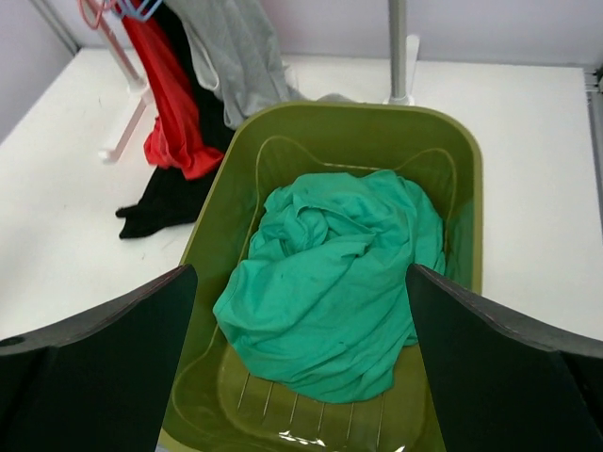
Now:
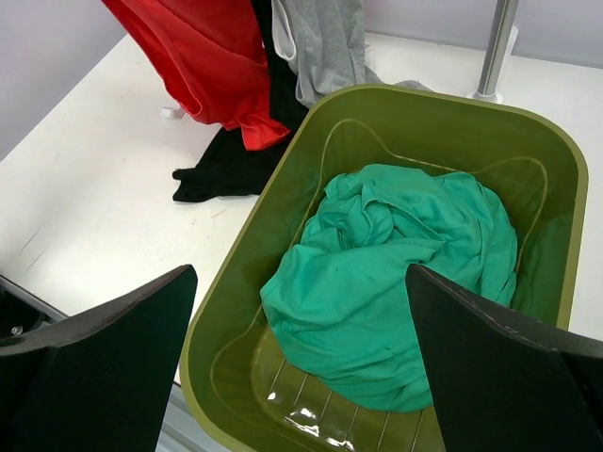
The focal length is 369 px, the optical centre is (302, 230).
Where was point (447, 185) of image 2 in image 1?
[371, 184]
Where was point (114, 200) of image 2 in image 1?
[59, 248]
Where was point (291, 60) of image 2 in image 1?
[216, 90]
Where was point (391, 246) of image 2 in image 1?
[327, 246]
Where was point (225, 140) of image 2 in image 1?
[164, 173]
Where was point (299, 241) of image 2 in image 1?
[246, 257]
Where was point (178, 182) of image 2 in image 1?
[123, 220]
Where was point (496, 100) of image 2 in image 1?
[408, 102]
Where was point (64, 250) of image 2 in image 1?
[10, 308]
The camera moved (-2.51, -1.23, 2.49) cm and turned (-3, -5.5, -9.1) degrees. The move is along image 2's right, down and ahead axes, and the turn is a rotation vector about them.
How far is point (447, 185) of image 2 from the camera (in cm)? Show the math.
Same point in image 1: (371, 184)
Lens distortion: small
Without the rotation = (371, 184) rotated by (3, 5.5, 9.1) degrees = (417, 178)
Shift in x = 417 - 447 = -30 px
Pixels from centre = 417 - 302 = 115 px
Depth = (focal length · move right - pixels from centre · move ahead) / shift = (369 · (-2.51) - 115 · 2.49) / (-30) = (-926.19 - 286.35) / (-30) = -1212.54 / (-30) = 40.4 cm
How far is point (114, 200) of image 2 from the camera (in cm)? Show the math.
Same point in image 1: (59, 248)
Lens distortion: small
Without the rotation = (59, 248) rotated by (3, 5.5, 9.1) degrees = (108, 194)
Shift in x = 108 - 114 = -6 px, too small to triangulate
Depth ≈ 62.0 cm
